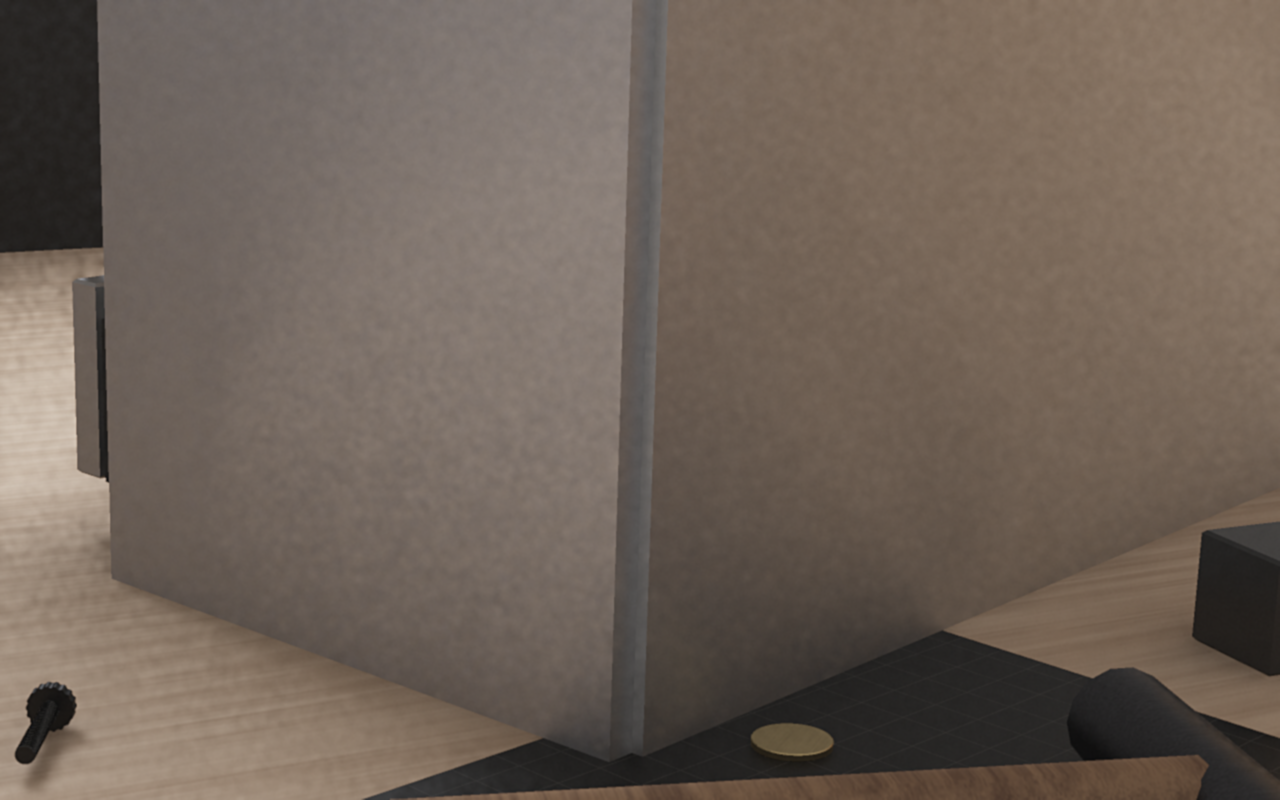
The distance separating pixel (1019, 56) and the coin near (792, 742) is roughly 20.6 centimetres.
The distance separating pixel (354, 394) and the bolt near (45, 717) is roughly 11.3 centimetres.
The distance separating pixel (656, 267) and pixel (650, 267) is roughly 0.2 centimetres.
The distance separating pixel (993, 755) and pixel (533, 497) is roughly 13.2 centimetres.
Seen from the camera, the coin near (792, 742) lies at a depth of 56.0 centimetres.
